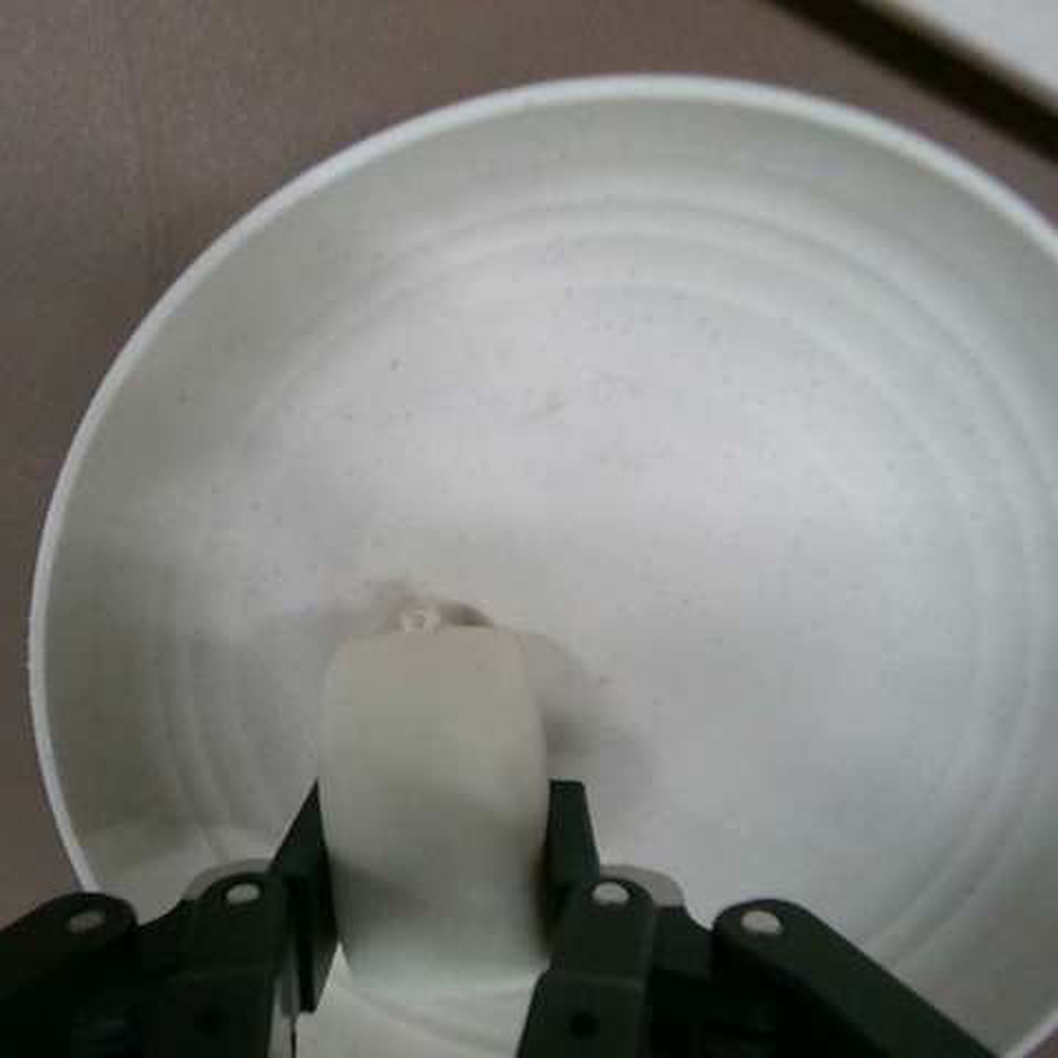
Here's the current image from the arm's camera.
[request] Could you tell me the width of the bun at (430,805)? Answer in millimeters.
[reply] 35 mm
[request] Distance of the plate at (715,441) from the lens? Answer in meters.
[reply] 0.151 m
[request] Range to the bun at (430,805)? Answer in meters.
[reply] 0.132 m
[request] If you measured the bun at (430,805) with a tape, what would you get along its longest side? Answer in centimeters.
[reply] 5.8 cm
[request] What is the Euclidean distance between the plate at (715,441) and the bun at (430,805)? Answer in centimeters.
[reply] 7.8 cm
